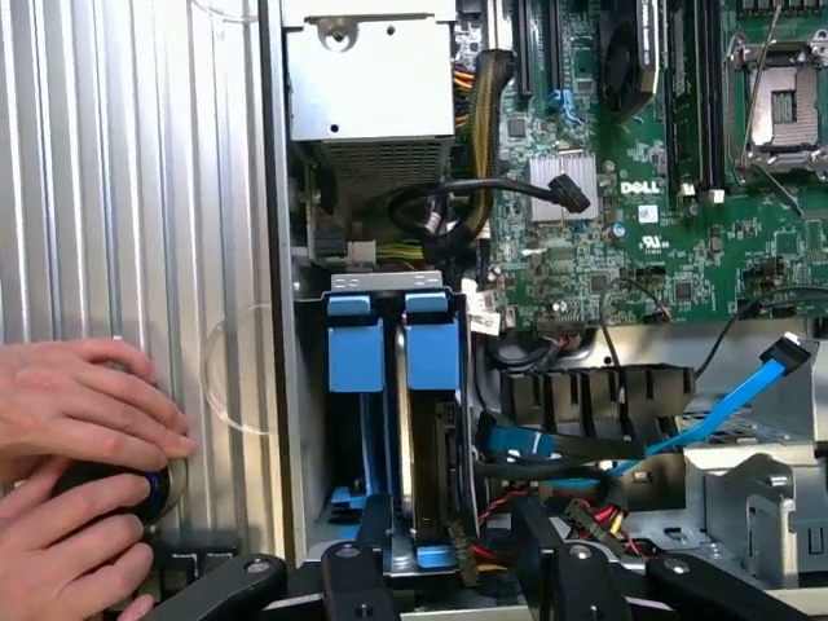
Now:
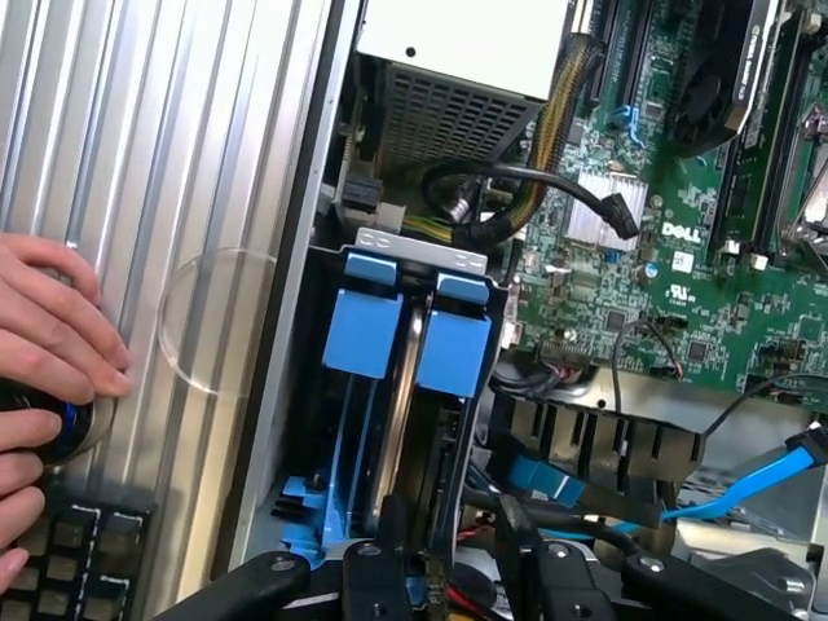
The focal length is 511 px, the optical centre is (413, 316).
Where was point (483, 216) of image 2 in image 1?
[449, 226]
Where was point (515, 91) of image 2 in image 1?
[425, 134]
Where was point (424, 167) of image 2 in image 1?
[388, 198]
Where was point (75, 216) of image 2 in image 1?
[114, 314]
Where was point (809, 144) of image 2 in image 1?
[740, 74]
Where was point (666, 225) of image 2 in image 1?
[624, 185]
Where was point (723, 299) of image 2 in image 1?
[696, 237]
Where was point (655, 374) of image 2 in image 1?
[648, 321]
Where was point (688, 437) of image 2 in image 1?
[678, 373]
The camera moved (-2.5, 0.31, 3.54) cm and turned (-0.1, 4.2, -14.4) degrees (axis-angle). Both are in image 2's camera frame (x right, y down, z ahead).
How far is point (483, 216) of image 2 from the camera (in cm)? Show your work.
In image 1: (449, 226)
Lens distortion: small
Without the rotation = (449, 226) rotated by (0.1, -4.2, 14.4) degrees = (433, 233)
Shift in x = 433 − 483 = -50 px
Pixels from centre = 433 − 413 = 20 px
Depth = (focal length × move right − pixels from centre × move ahead) / shift = (511 × (-2.5) − 20 × 3.54) / (-50) = (-1277.5 − 70.8) / (-50) = -1348.3 / (-50) = 27.0 cm
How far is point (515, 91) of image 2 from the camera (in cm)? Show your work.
In image 1: (425, 134)
Lens distortion: small
Without the rotation = (425, 134) rotated by (0.1, -4.2, 14.4) degrees = (433, 137)
Shift in x = 433 − 515 = -82 px
Pixels from centre = 433 − 413 = 20 px
Depth = (focal length × move right − pixels from centre × move ahead) / shift = (511 × (-2.5) − 20 × 3.54) / (-82) = (-1277.5 − 70.8) / (-82) = -1348.3 / (-82) = 16.4 cm
